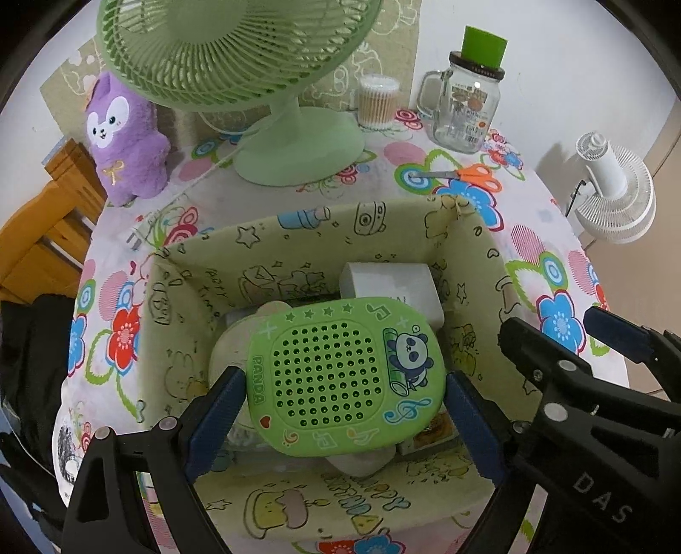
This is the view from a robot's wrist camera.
(1) Estimate the distance between the camera and the fabric bin at pixel (324,239). Reply in plain English.
Solution: Roughly 0.141 m from the viewpoint.
(2) From where this photo was taken, how far away is pixel (399,433)? Reply in plain English.
Solution: Pixel (399,433) sits about 0.097 m away.
(3) In three-dimensional space, how far apart are the green panda speaker at pixel (345,377) and the fabric bin at pixel (324,239)? Reply in plain English.
Solution: ~0.075 m
(4) depth check: pixel (325,80) vs the green panda speaker at pixel (345,377), which is farther
Reply in plain English.
Solution: Pixel (325,80), it's more distant.
(5) From the camera, how far is pixel (367,157)? Reply in plain English.
Solution: Somewhere near 0.291 m.
(6) How far does the camera sit from pixel (348,252)? Reply in plain English.
Solution: Around 0.153 m.
(7) Check whether the distance from the camera to pixel (278,342) exceeds 0.055 m. Write 1 for yes and 0 for no.
Solution: 1
